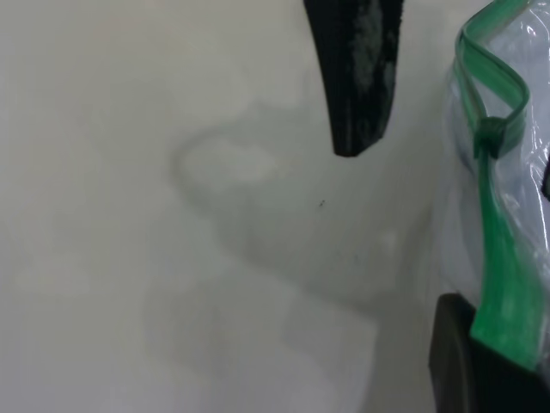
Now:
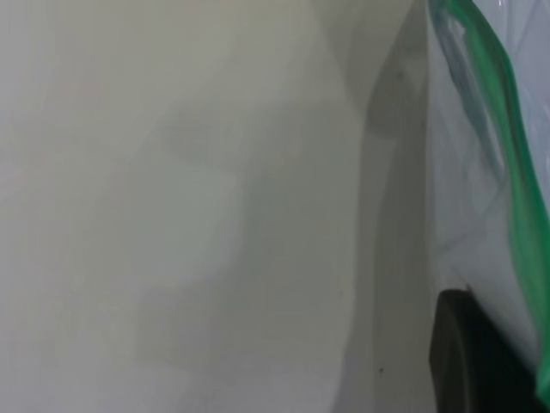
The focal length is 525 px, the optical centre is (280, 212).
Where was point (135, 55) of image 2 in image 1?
[38, 269]
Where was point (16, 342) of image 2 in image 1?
out of view
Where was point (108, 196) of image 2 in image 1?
out of view
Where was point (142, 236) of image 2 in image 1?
out of view
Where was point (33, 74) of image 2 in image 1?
out of view
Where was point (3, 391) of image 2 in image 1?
out of view
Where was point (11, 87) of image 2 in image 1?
out of view
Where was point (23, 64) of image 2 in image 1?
out of view
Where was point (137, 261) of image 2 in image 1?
out of view
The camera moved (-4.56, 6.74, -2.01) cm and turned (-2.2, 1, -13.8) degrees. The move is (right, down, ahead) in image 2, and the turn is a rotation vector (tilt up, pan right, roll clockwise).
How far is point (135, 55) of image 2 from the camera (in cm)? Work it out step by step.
In image 1: (38, 269)
Lens distortion: small
Without the rotation = (38, 269) rotated by (2.2, -1, 13.8) degrees = (23, 188)
Shift in y = 188 - 55 = 133 px
Pixels from centre = 188 - 212 = -24 px
Depth = (focal length * move down - pixels from centre * move ahead) / shift = (525 * 6.74 - (-24) * (-2.01)) / 133 = (3538.5 - 48.24) / 133 = 3490.26 / 133 = 26.2 cm
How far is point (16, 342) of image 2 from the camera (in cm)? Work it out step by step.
In image 1: out of view, so can't triangulate
Depth by eye: about 20.3 cm
